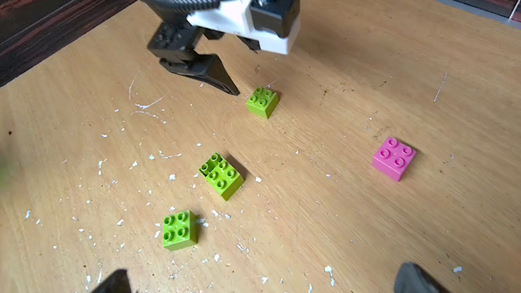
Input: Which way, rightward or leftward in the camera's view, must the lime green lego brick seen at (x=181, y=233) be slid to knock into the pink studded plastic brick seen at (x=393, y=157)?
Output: Rightward.
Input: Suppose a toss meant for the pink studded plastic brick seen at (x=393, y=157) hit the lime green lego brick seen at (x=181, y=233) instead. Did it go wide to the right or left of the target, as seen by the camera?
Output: Left.
